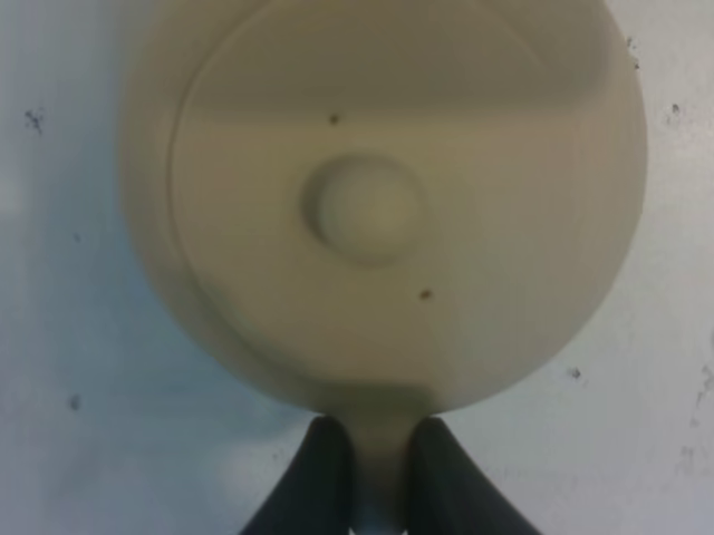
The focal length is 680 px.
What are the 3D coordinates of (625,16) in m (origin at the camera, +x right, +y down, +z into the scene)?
(0.063, -0.058, 0.160)

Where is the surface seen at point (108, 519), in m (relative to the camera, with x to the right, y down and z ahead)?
(-0.074, 0.077, 0.206)

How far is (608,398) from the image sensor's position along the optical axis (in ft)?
0.616

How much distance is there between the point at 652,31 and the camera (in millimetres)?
161

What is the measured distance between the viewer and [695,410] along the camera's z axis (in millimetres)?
187

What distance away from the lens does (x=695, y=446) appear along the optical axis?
19.1 centimetres

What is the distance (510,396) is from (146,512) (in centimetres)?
11.3

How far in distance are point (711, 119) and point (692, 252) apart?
0.033 m

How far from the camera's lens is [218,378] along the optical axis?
190 mm

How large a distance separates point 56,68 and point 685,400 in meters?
0.186

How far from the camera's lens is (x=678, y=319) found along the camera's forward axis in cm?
18.0

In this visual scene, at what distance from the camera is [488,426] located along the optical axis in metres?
0.192

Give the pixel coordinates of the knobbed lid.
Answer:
[363,208]

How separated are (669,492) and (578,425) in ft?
0.113

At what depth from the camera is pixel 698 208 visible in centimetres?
17.2
